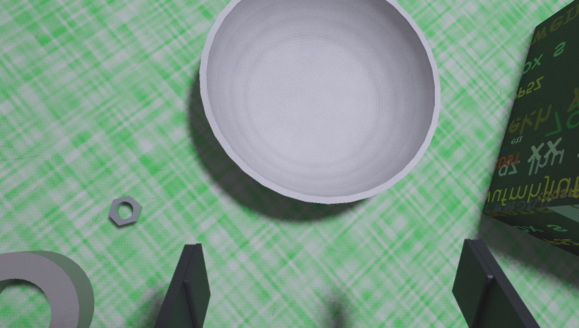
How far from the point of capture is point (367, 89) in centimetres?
21.7

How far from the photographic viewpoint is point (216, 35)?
18.1cm

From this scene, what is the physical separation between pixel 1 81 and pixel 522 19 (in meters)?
0.307

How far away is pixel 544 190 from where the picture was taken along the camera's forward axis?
18.0 centimetres

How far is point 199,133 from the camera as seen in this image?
0.203m

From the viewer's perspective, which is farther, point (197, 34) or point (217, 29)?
point (197, 34)

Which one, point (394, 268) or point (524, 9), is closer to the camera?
point (394, 268)

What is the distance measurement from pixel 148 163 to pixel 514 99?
0.220 m

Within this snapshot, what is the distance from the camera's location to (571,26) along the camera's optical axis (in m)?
0.213

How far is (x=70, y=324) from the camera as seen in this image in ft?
0.526

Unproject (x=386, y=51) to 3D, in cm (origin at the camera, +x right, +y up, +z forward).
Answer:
(5.4, 6.2, 21.2)

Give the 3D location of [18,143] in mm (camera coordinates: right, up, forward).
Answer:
(-134, 10, 188)

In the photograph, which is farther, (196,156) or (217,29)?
(196,156)

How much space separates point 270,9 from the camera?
0.661 ft

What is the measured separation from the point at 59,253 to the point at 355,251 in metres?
0.146

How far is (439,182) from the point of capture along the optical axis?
0.718 feet

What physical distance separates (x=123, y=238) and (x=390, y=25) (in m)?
0.176
